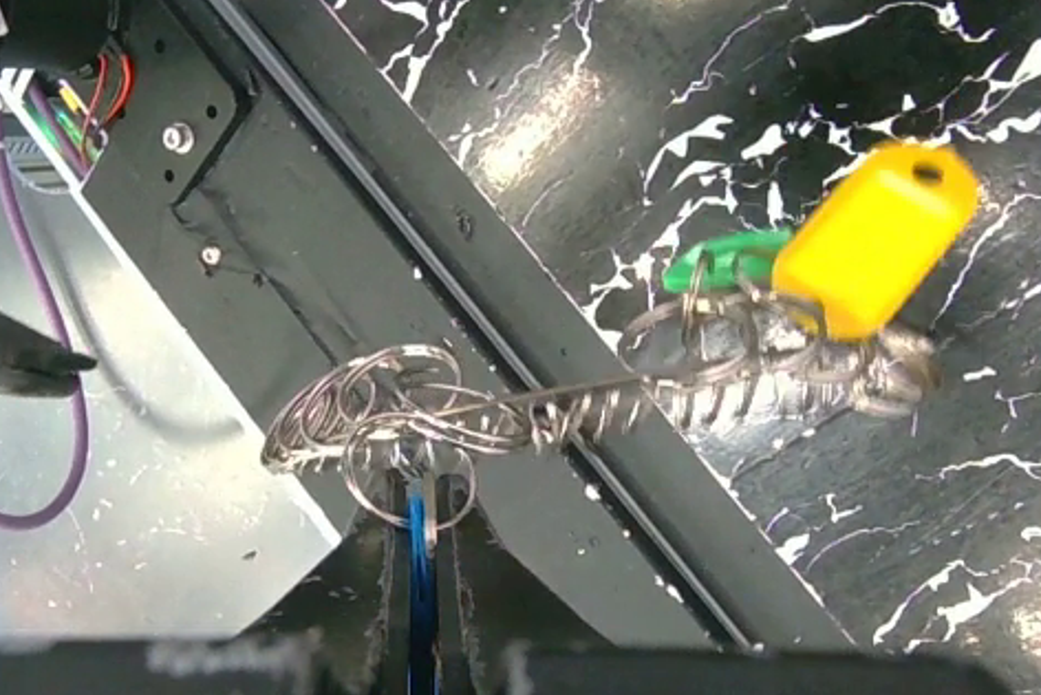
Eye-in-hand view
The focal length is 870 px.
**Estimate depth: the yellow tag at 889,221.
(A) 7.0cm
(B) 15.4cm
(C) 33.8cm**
(B)

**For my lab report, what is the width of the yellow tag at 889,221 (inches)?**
0.9in

